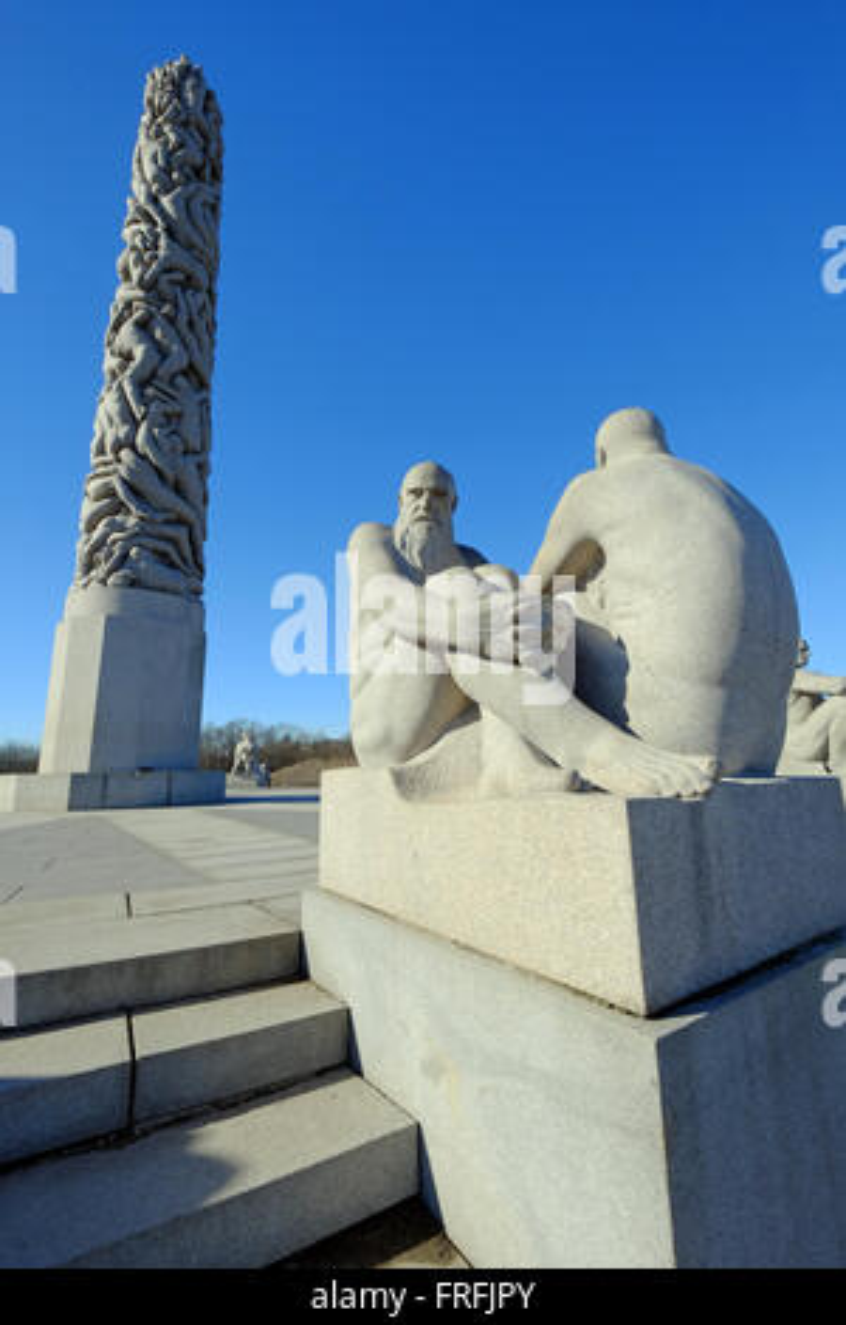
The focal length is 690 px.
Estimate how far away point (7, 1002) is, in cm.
253.7
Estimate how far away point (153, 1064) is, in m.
2.411
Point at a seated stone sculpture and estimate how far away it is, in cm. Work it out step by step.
Pixel: (633, 635)
Endpoints: (356, 663), (791, 607)
Span in pixels = √((791 − 356)² + (663 − 607)²) = 439 px
Real span ≈ 170.0 cm
Depth = focal length × real span / span in pixels = 690 × 170.0 / 439 = 267.2 cm
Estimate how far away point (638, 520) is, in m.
2.687
